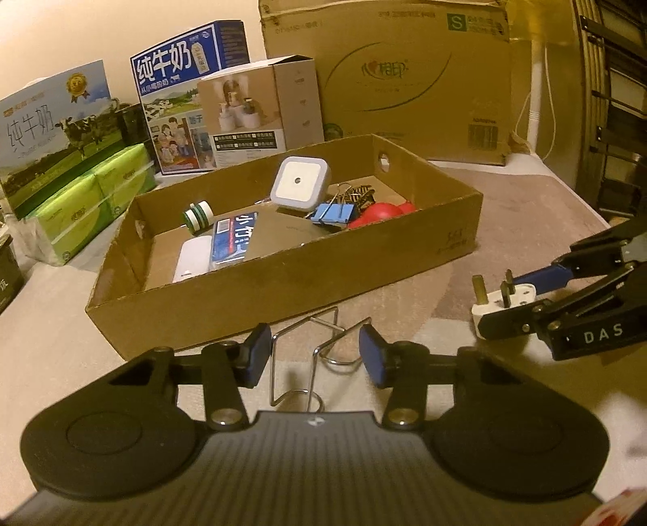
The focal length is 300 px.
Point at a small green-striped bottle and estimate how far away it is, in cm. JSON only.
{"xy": [197, 216], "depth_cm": 34.1}
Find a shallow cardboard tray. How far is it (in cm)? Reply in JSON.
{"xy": [282, 278], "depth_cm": 20.6}
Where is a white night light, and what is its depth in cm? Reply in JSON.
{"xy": [299, 182], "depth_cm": 34.6}
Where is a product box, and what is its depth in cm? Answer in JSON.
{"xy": [259, 109], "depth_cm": 35.5}
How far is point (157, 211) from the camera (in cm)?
35.0
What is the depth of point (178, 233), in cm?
36.2
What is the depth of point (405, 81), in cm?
39.4
